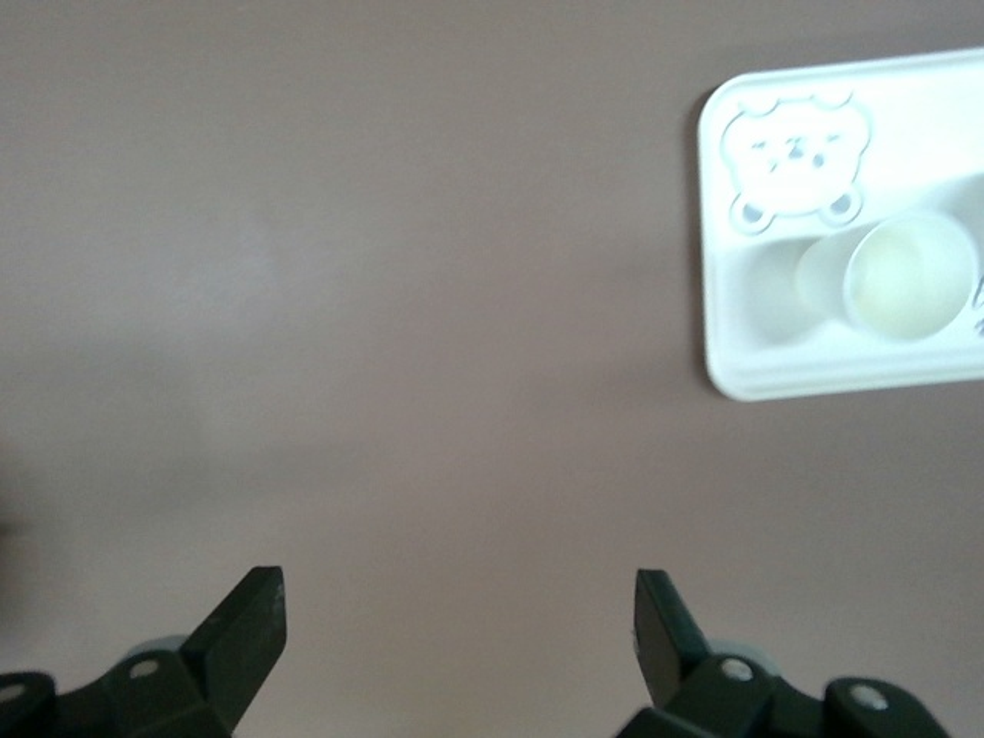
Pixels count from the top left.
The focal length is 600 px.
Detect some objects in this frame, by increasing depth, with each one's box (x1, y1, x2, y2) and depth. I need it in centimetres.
white cup: [795, 212, 979, 340]; 39.8 cm
white plastic tray: [698, 49, 984, 400]; 41.0 cm

